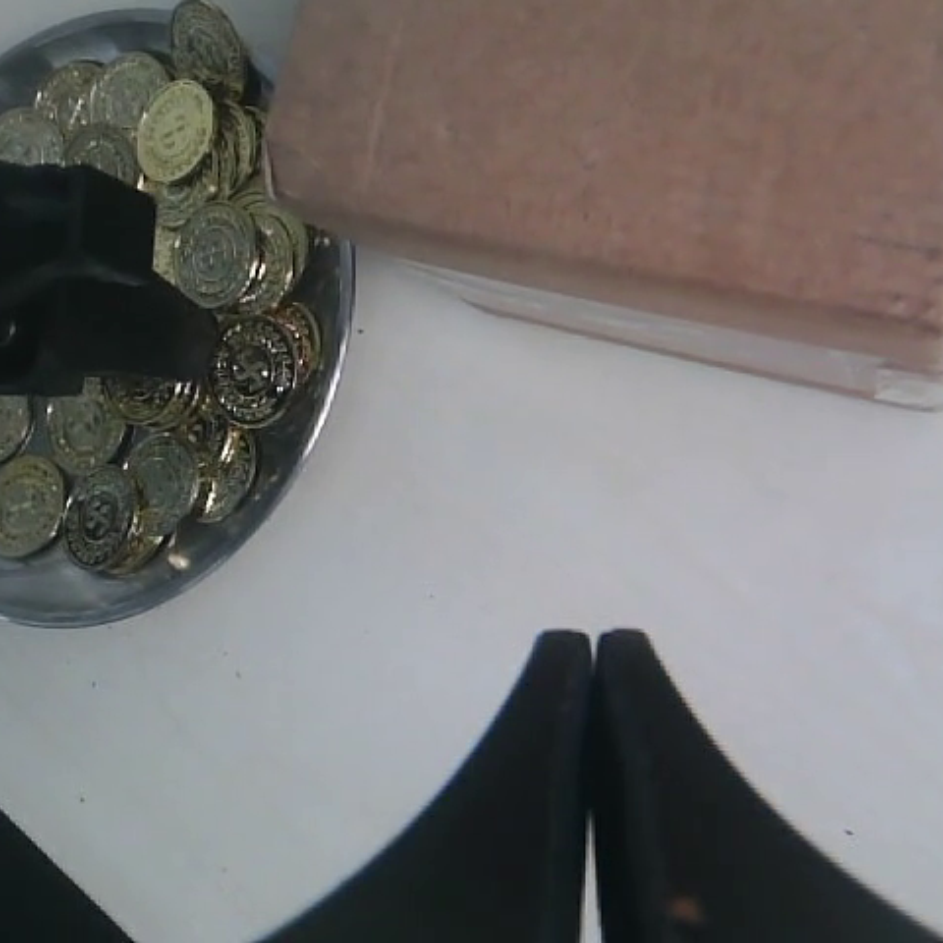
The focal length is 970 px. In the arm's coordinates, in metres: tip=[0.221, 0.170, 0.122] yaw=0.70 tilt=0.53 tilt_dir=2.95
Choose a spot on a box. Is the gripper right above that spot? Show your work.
Box: at (780, 187)
Where the gripper would land: (759, 586)
Gap right in the image ≈ 0.018 m
Gap up in the image ≈ 0.073 m
Image right, in the arm's axes = (cos(yaw), sin(yaw)) = (cos(0.70), sin(0.70)) = (0.765, 0.644)
Image up, in the arm's axes = (-sin(yaw), cos(yaw)) = (-0.644, 0.765)
Move = gap right × image right + gap up × image up = 0.018 × (0.765, 0.644) + 0.073 × (-0.644, 0.765) = (-0.033, 0.067) m
Target = tip + move = (0.221, 0.170) + (-0.033, 0.067) = (0.188, 0.237) m
Distance to move = √((-0.033)² + 0.067²) = 0.075 m
Lined up (within 0.02 m)? 0.075 ≥ 0.02, so no
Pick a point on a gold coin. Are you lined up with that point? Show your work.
Gold coin: at (179, 122)
Where the gripper would land: (759, 586)
Gap right in the image ≈ -0.190 m
Gap up in the image ≈ 0.139 m
Image right, in the arm's axes = (cos(yaw), sin(yaw)) = (cos(0.70), sin(0.70)) = (0.765, 0.644)
Image up, in the arm's axes = (-sin(yaw), cos(yaw)) = (-0.644, 0.765)
Move = gap right × image right + gap up × image up = -0.190 × (0.765, 0.644) + 0.139 × (-0.644, 0.765) = (-0.235, -0.016) m
Target = tip + move = (0.221, 0.170) + (-0.235, -0.016) = (-0.014, 0.154) m
Distance to move = √((-0.235)² + (-0.016)²) = 0.236 m
Lined up (within 0.02 m)? 0.236 ≥ 0.02, so no
